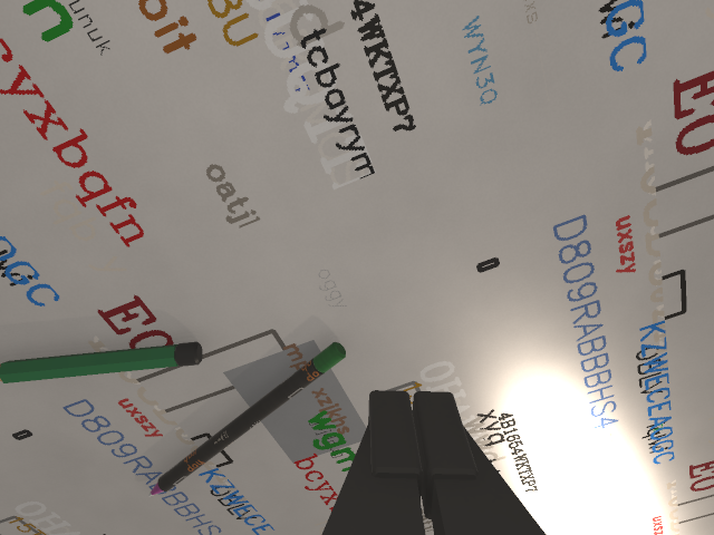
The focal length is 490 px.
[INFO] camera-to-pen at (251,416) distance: 8.6 in
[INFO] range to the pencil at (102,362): 7.7 in
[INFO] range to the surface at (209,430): 9.1 in
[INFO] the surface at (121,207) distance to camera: 6.7 in
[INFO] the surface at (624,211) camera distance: 7.2 in
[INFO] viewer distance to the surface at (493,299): 7.9 in
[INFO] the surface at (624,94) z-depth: 6.3 in
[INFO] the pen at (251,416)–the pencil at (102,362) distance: 2.6 in
